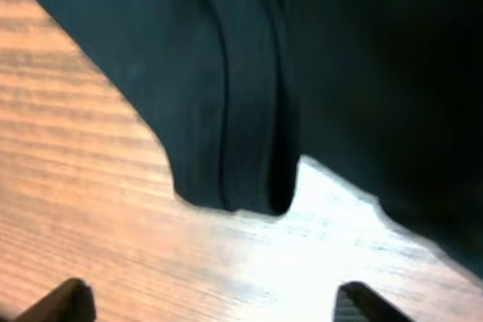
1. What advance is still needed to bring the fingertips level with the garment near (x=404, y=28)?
42 mm
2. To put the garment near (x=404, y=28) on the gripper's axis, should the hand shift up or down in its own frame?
up
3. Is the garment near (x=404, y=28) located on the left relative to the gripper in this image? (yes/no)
no
